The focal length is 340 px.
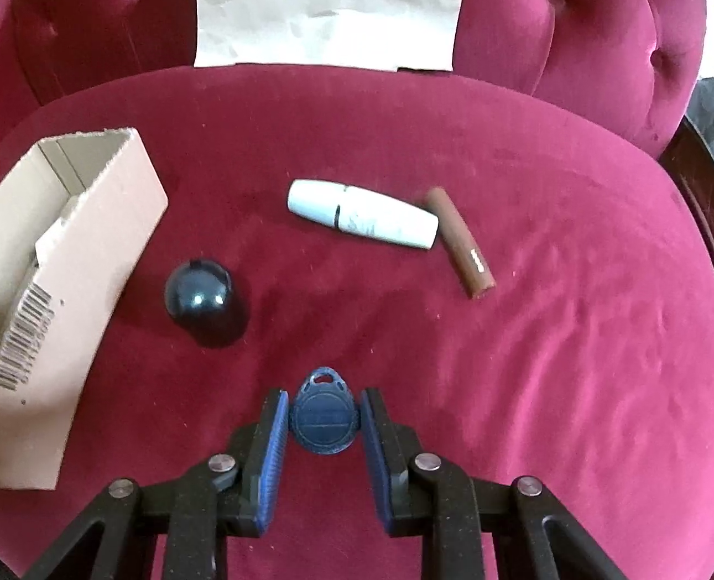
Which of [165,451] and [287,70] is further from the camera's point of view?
[287,70]

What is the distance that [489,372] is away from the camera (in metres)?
0.175

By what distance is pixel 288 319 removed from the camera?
0.181 m

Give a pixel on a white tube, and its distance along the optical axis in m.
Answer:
(364, 214), 0.190 m

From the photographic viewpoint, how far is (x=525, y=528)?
5.3 centimetres

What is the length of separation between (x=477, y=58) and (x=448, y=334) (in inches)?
13.64

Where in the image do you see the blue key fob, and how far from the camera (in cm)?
(324, 420), 11.8 cm

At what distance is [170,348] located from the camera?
0.167 metres

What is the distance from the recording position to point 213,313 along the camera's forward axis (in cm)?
14.7

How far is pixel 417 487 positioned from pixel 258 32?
0.445 meters

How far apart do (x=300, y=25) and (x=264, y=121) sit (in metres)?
0.171

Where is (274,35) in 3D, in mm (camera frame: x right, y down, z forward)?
(-88, -303, 310)

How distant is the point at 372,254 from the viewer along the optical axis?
0.202 meters

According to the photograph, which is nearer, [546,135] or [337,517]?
[337,517]

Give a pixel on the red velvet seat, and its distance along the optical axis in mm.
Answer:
[580, 369], 179 mm

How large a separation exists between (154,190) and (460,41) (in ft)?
1.191

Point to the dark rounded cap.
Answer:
[207,303]

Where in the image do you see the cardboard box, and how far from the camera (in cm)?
[71,281], 12.9 cm

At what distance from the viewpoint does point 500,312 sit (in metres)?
0.192

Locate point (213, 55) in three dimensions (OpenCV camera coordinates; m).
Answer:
(-0.165, -0.293, 0.317)

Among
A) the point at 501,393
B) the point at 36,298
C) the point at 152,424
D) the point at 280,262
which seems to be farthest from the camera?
the point at 280,262

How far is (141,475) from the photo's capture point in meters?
0.133

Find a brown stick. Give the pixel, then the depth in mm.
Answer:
(461, 242), 193 mm
